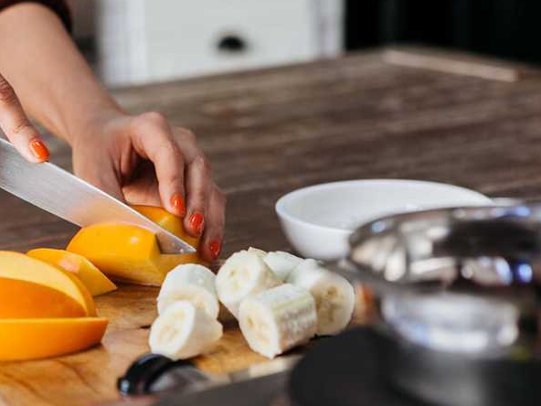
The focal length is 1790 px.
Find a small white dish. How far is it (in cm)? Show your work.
Pixel: (359, 207)
Edges: (281, 225), (489, 197)
Span in pixels = √((489 − 281)² + (225 − 197)²) = 210 px
True span ≈ 12.9 cm
Depth = focal length × true span / span in pixels = 1790 × 12.9 / 210 = 110.0 cm
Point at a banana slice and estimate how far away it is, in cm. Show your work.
Pixel: (278, 319)
Edges: (242, 332), (314, 305)
Span in pixels = √((314 − 242)² + (332 − 305)²) = 77 px
True span ≈ 3.9 cm
Depth = focal length × true span / span in pixels = 1790 × 3.9 / 77 = 90.7 cm
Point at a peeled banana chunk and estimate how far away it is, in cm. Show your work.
Pixel: (184, 331)
Edges: (150, 336), (221, 325)
Span in pixels = √((221 − 150)² + (336 − 325)²) = 72 px
True span ≈ 3.6 cm
Depth = focal length × true span / span in pixels = 1790 × 3.6 / 72 = 89.5 cm
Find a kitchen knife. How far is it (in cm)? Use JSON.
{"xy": [52, 186], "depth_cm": 106.1}
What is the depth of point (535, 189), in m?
1.221
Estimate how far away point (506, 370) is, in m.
0.695
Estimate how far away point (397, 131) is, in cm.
142.5
